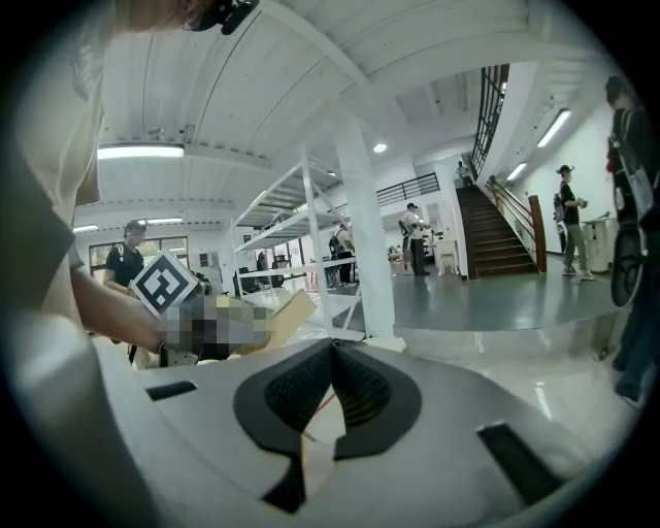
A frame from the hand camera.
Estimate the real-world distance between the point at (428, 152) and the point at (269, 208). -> ~25.0 ft
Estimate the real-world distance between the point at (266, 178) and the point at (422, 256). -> ~12.6 ft
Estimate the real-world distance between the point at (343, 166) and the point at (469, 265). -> ~8.8 ft
